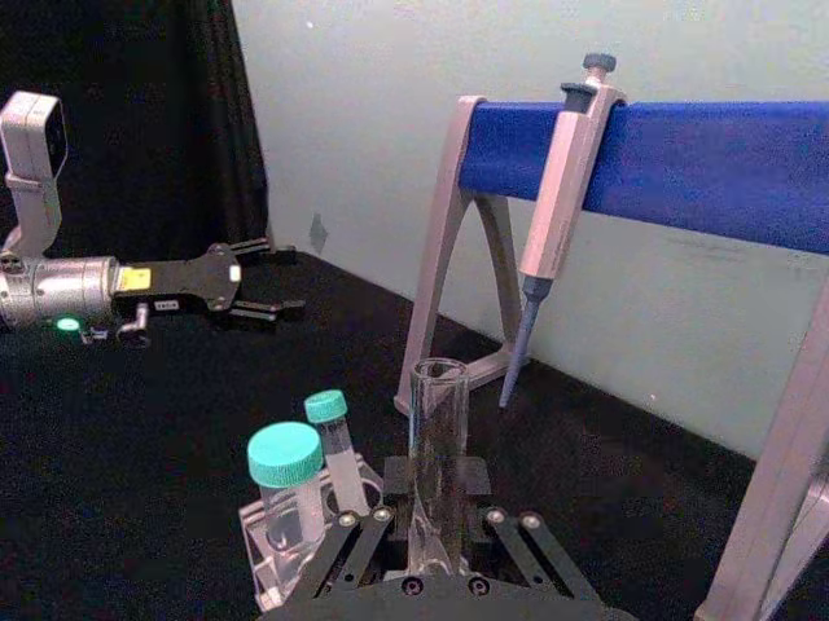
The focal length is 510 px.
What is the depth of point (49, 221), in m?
0.36
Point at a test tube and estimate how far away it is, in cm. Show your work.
Pixel: (438, 414)
Edges: (409, 465), (460, 467)
Apparent size = √((460 - 409)² + (467 - 465)²) = 51 px
True size ≈ 1.4 cm
Distance from the camera = focal length × true size / apparent size = 510 × 1.4 / 51 = 14.0 cm
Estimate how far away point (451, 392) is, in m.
0.14
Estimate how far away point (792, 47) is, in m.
0.32
